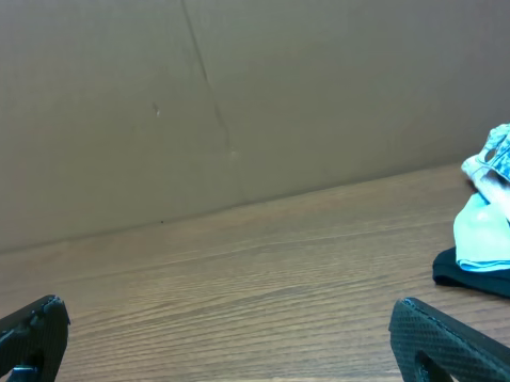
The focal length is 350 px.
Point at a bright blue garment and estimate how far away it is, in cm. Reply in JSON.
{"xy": [493, 249], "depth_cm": 32.2}
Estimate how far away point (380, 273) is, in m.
0.385
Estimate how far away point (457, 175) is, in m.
0.529
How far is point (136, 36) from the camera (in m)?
0.542
